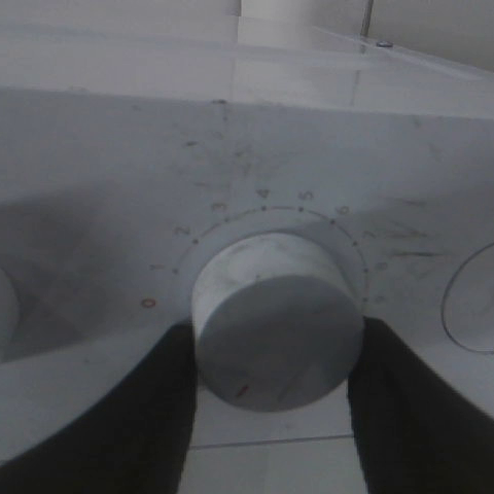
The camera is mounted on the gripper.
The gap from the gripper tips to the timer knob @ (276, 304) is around 25 mm.
